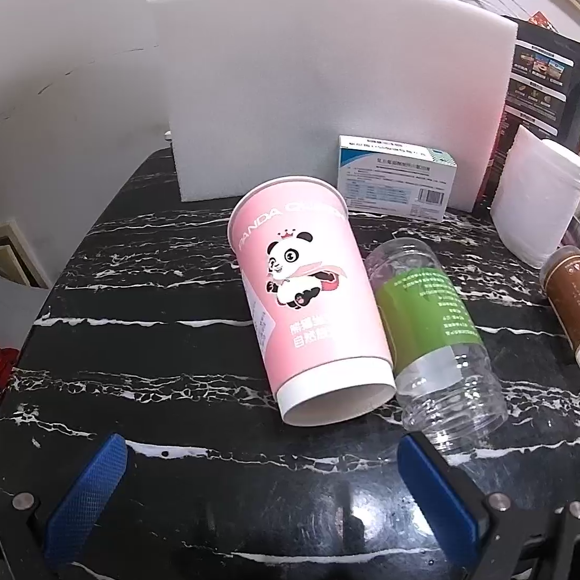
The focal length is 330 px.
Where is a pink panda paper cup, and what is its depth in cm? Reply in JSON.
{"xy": [309, 291], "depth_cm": 15.5}
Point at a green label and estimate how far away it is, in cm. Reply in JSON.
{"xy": [423, 313], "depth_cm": 15.9}
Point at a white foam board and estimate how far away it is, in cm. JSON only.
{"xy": [268, 76], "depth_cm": 24.0}
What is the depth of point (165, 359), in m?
0.221
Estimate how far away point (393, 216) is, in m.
0.312
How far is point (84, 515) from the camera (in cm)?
7.4
